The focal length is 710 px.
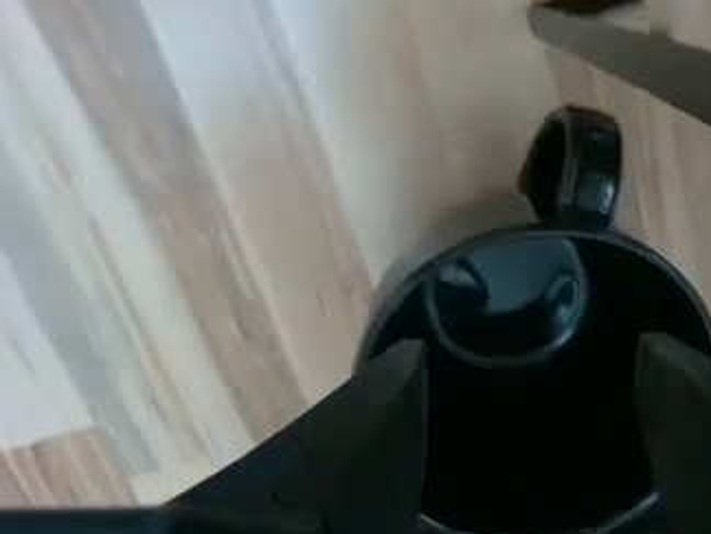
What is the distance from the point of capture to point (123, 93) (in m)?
0.267

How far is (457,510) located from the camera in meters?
0.221

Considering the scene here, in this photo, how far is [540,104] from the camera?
25.6 cm

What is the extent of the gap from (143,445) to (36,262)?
0.089 metres

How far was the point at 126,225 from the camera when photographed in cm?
28.6

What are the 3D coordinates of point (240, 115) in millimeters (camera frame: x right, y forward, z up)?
(-41, 267, 56)

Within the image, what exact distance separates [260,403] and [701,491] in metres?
0.249

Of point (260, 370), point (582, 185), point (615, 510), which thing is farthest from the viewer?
point (260, 370)

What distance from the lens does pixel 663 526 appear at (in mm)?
301

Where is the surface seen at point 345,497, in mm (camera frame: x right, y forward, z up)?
(-1, 63, -20)

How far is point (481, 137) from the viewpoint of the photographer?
0.263m

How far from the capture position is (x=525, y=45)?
0.817 feet

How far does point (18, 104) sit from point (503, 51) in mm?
175

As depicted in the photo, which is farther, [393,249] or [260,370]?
[260,370]

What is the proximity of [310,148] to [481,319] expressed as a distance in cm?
9.3

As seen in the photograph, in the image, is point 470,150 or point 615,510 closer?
point 615,510

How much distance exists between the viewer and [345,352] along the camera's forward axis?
0.985 ft

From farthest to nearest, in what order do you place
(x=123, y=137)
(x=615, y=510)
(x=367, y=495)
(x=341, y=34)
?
(x=123, y=137) → (x=341, y=34) → (x=615, y=510) → (x=367, y=495)

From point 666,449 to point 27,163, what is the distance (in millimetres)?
257

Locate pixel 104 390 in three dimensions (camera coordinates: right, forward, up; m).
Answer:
(-0.102, 0.314, -0.050)

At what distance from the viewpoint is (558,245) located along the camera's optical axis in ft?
0.866

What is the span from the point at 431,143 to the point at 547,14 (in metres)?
0.065

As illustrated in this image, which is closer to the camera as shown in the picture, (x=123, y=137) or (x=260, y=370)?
(x=123, y=137)
